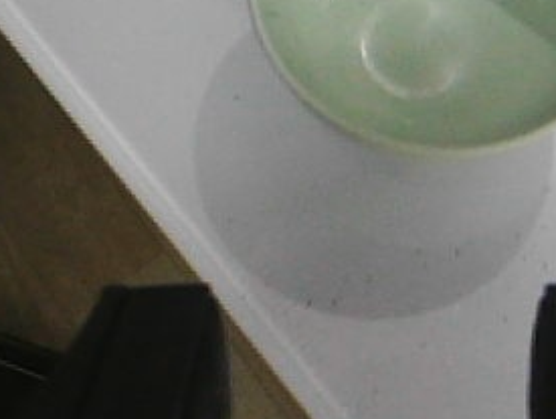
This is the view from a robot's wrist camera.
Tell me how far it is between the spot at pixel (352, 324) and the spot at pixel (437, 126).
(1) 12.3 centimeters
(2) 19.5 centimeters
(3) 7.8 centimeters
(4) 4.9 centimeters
(3)
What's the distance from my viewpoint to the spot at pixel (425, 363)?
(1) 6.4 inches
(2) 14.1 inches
(2)
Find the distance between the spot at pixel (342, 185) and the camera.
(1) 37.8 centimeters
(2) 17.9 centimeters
(1)
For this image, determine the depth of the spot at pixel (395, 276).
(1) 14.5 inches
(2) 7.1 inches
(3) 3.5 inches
(1)
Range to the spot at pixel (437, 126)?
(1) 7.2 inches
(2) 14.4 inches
(2)
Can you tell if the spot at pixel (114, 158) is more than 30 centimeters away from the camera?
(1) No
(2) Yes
(2)
